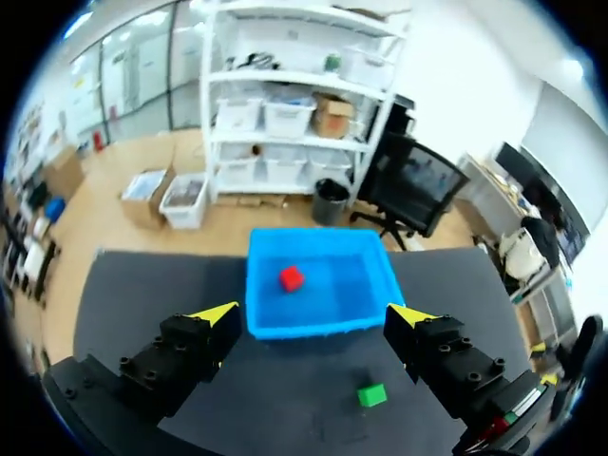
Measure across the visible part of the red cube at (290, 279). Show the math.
Real span ~ 3.7 cm
Edges: (281, 284), (301, 274)
Span in the image = sqrt((301 - 281)**2 + (284 - 274)**2) = 22 px
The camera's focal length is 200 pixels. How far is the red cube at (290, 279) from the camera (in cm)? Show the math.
Distance = focal length * real span / span in the image = 200 * 3.7 / 22 = 33.6 cm
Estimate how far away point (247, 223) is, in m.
1.37
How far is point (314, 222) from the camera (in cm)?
150.3
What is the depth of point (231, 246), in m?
1.23
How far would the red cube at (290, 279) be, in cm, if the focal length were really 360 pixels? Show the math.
Distance = focal length * real span / span in the image = 360 * 3.7 / 22 = 60.5 cm
